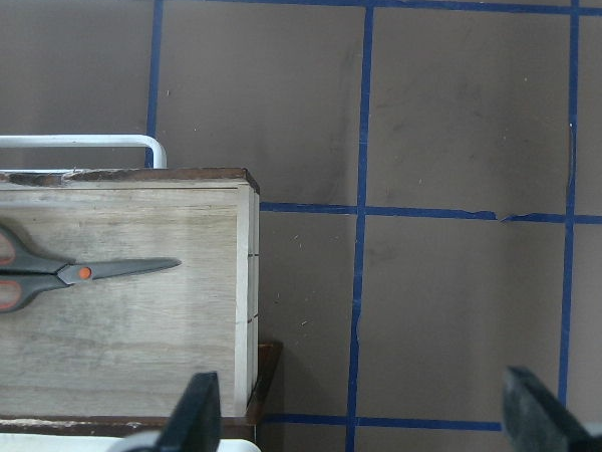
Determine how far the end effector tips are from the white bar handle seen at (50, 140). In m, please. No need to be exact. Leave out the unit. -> 0.36
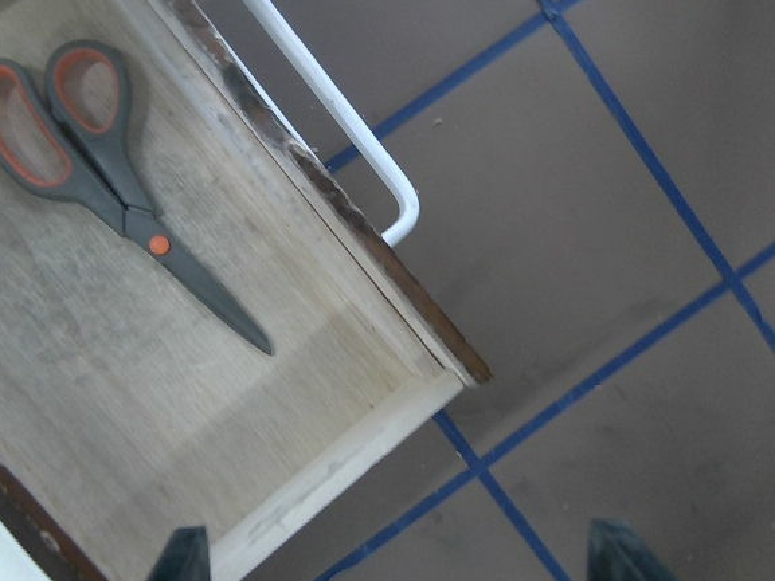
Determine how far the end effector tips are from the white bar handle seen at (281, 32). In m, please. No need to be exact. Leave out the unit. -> 0.25
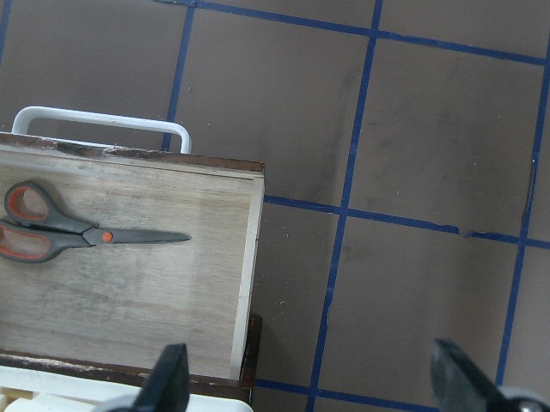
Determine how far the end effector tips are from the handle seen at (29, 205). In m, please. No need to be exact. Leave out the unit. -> 0.36
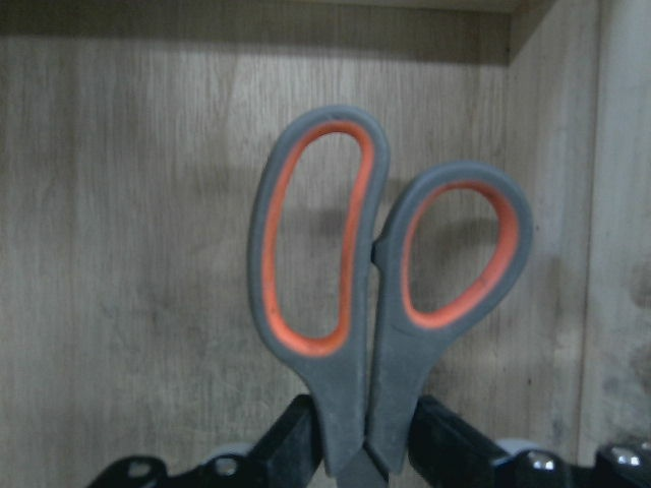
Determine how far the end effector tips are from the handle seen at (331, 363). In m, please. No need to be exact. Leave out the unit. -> 0.04
